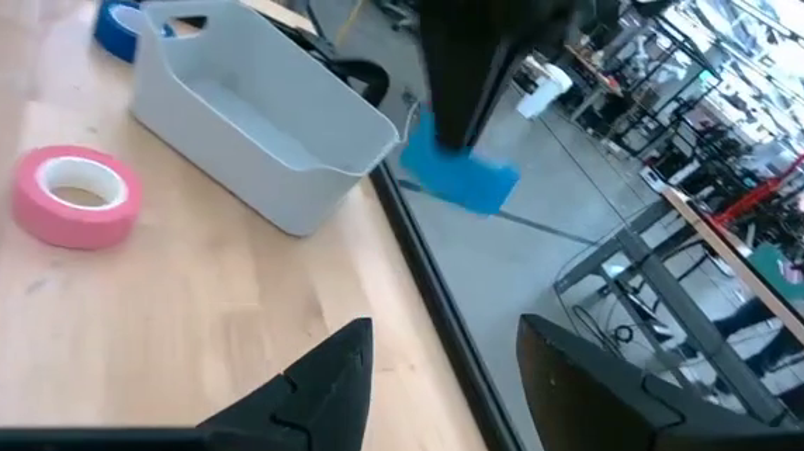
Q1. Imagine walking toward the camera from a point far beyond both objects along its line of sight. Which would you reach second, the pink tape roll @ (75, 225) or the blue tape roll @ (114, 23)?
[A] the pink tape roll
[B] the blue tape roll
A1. A

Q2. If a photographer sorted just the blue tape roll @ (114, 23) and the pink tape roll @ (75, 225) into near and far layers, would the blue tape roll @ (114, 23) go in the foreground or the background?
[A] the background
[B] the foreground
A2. A

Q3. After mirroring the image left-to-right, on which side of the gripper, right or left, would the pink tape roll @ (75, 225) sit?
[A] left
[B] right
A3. B

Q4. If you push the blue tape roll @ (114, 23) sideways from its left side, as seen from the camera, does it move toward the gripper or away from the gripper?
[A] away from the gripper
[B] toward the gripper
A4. B

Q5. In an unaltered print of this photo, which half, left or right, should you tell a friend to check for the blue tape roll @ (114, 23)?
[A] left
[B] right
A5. A

